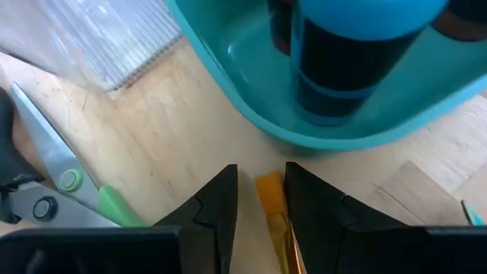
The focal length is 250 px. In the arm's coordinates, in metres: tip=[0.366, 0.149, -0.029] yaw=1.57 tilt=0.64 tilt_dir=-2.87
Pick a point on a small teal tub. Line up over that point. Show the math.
Small teal tub: pixel (437, 77)
Where the gripper would land: (265, 177)
Error right in the image ≈ 0.068 m
Error up in the image ≈ 0.037 m
Image right, in the arm's axes = (cos(yaw), sin(yaw)) = (cos(1.57), sin(1.57)) = (0.001, 1.000)
Image up, in the arm's axes = (-sin(yaw), cos(yaw)) = (-1.000, 0.001)
Move = error right × image right + error up × image up = 0.068 × (0.001, 1.000) + 0.037 × (-1.000, 0.001) = (-0.037, 0.068) m
Goal = tip + move = (0.366, 0.149) + (-0.037, 0.068) = (0.329, 0.217) m
Length of the move = √((-0.037)² + 0.068²) = 0.077 m
Lined up before moving (within 0.02 m)? 0.077 ≥ 0.02, so no
